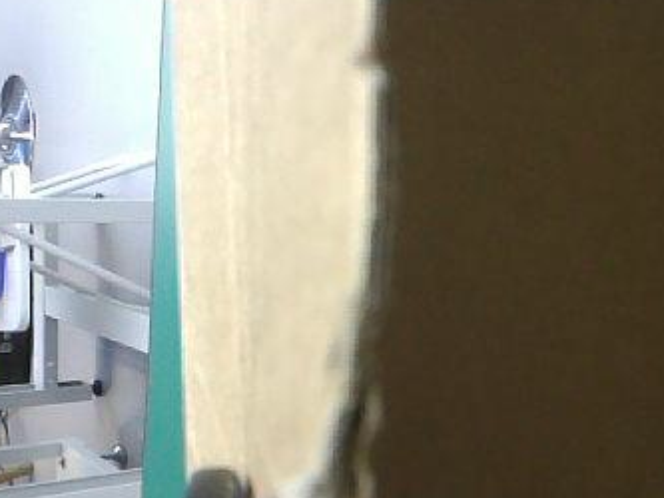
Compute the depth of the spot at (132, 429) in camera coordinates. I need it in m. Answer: I'd estimate 1.760 metres.
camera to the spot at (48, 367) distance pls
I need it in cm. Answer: It's about 188.8 centimetres away.
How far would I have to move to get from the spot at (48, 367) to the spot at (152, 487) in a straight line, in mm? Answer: 1408 millimetres or so.
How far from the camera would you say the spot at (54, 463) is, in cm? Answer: It's roughly 188.6 centimetres from the lens.
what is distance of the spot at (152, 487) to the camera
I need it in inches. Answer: It's roughly 21.9 inches from the lens.
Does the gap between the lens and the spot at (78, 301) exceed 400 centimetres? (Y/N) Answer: N.
